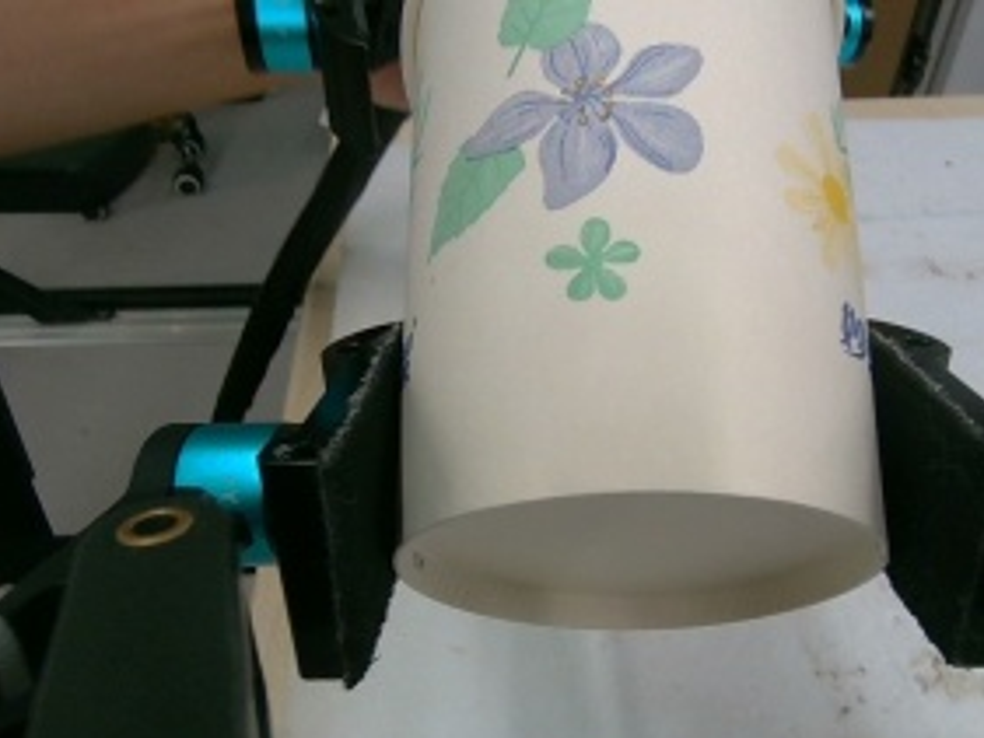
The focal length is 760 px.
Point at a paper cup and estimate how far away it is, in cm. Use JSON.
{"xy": [642, 491], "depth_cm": 7.2}
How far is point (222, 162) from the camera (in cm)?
202.4
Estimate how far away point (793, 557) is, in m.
0.091
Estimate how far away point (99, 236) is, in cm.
172.9
